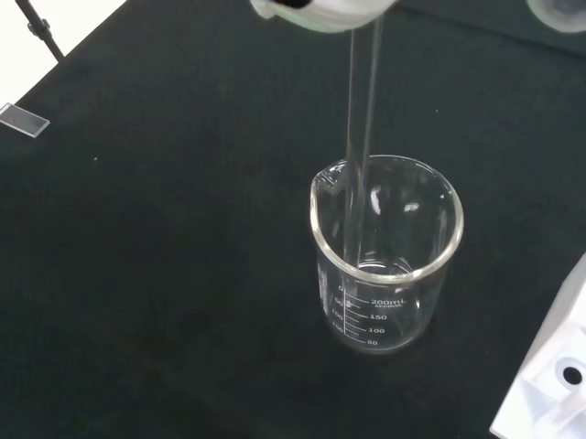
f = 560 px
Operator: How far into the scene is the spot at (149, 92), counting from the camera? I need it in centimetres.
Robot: about 44 centimetres
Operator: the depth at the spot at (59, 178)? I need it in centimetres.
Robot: about 40 centimetres
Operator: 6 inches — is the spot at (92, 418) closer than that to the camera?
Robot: no
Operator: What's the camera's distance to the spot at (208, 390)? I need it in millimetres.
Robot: about 309 millimetres
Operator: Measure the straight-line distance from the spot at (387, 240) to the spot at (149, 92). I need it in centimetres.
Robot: about 24 centimetres
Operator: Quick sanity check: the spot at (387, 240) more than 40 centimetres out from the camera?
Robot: no
